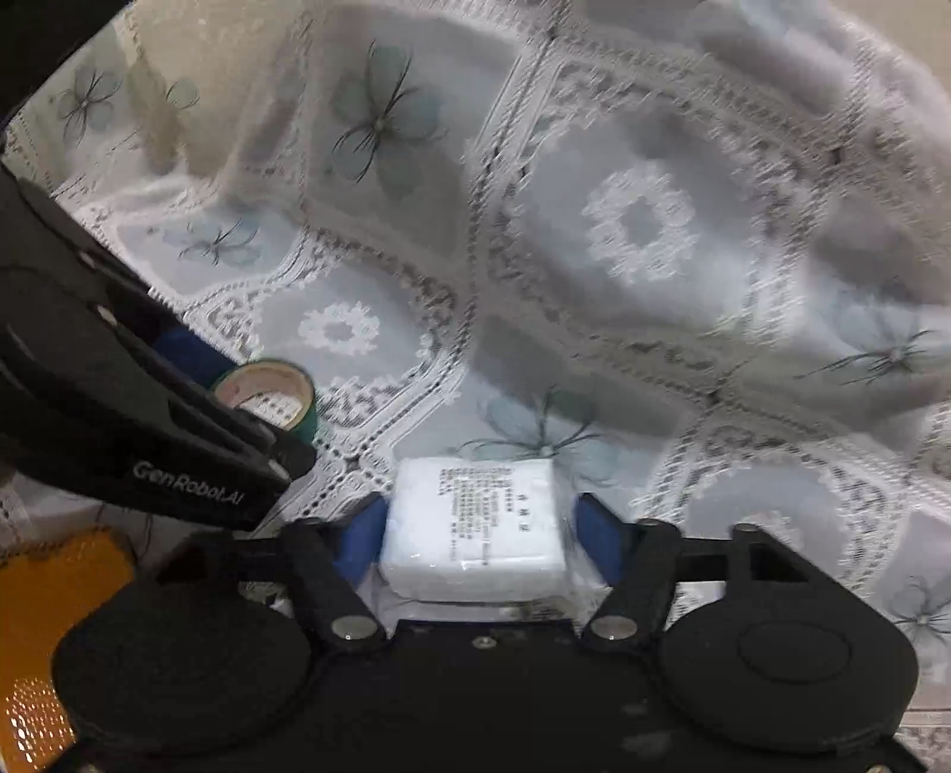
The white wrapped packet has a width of 5 cm.
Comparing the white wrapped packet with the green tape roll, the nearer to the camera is the white wrapped packet.
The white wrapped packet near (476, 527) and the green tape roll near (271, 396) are 9 cm apart.
